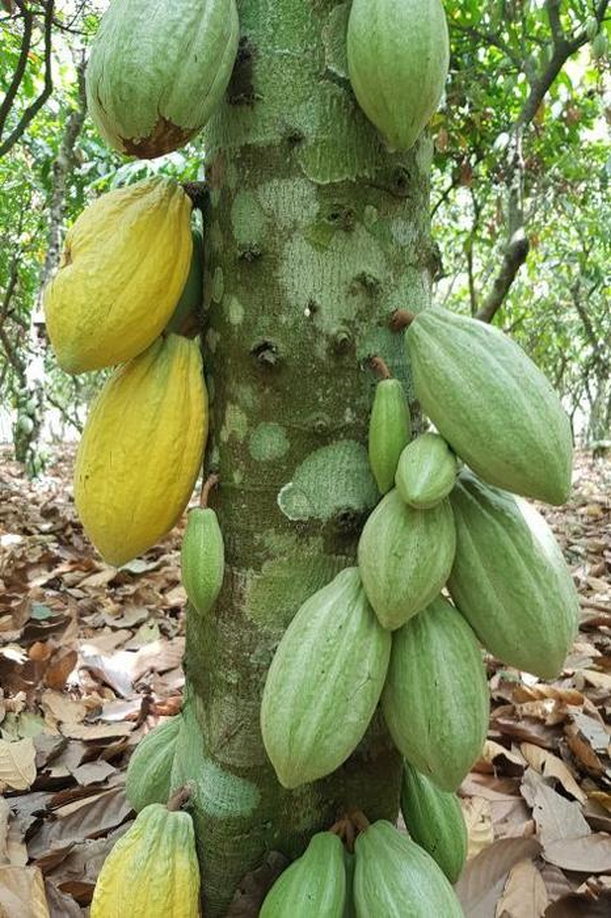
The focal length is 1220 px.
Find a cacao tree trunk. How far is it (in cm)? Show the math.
Location: (291, 407)
Opposite edges: (252, 912), (317, 0)
Size in the image = √((317 - 252)² + (912 - 0)²) = 914 px
Actual size ≈ 73.1 cm
Depth = focal length · actual size / size in the image = 1220 · 73.1 / 914 = 97.6 cm
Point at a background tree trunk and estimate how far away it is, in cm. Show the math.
Location: (38, 331)
Opposite edges: (26, 468), (81, 55)
Size in the image = √((81 - 26)² + (468 - 55)²) = 417 px
Actual size ≈ 133.4 cm
Depth = focal length · actual size / size in the image = 1220 · 133.4 / 417 = 390.3 cm
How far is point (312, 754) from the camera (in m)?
0.875
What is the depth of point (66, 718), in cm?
160.3
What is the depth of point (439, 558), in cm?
88.4
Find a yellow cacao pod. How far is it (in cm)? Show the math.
Location: (143, 450)
Opposite edges: (109, 563), (177, 335)
Size in the image = √((177 - 109)² + (563 - 335)²) = 238 px
Actual size ≈ 19.1 cm
Depth = focal length · actual size / size in the image = 1220 · 19.1 / 238 = 97.9 cm
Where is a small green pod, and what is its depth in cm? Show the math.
Location: (434, 821)
Opposite edges: (405, 762), (460, 872)
Size in the image = √((460 - 405)² + (872 - 762)²) = 123 px
Actual size ≈ 10.5 cm
Depth = focal length · actual size / size in the image = 1220 · 10.5 / 123 = 104.1 cm
